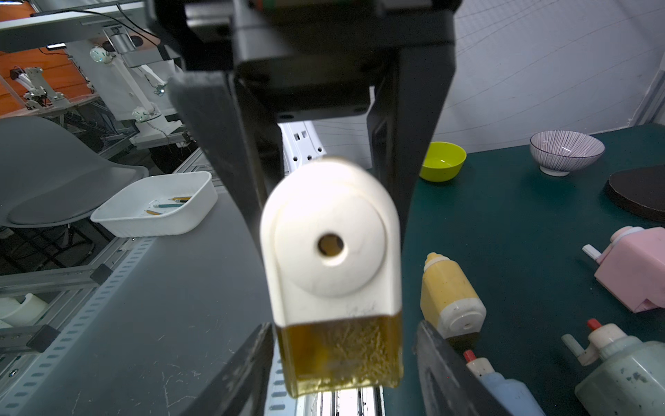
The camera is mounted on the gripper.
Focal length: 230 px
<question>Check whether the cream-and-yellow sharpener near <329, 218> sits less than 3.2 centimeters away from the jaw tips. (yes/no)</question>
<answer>no</answer>
